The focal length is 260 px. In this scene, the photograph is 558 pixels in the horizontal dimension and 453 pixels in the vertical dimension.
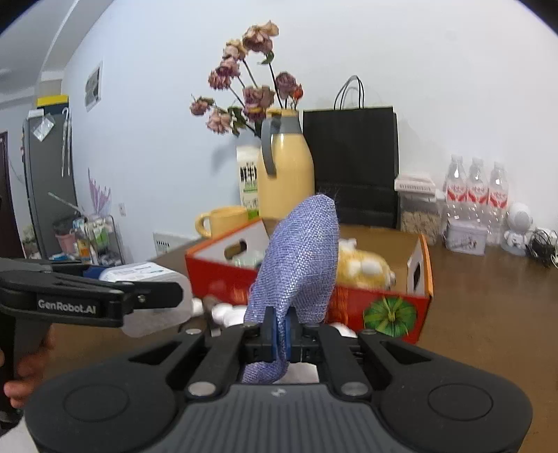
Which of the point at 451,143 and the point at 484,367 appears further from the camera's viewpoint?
the point at 451,143

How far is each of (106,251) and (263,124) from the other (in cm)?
175.5

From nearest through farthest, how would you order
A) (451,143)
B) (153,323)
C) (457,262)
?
1. (153,323)
2. (457,262)
3. (451,143)

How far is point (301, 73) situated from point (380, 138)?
36.5cm

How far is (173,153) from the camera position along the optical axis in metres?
1.077

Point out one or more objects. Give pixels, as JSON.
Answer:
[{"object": "purple woven cloth", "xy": [299, 258]}]

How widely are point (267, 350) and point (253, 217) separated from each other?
26.34 inches

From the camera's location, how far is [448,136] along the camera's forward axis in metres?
0.534

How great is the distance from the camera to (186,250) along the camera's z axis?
594 mm

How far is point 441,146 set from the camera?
1.822 feet

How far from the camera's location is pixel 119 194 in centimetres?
147.2

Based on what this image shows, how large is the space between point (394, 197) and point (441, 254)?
17.7 cm

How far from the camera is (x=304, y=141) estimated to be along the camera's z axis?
566 mm

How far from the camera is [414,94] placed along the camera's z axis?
1.767 feet

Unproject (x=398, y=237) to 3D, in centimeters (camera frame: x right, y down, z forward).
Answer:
(21.2, -2.6, 42.8)

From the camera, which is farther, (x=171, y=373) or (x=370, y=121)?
(x=370, y=121)

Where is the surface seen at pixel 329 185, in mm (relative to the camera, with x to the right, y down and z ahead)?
(132, -174, 657)

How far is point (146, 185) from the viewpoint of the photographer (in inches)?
49.86
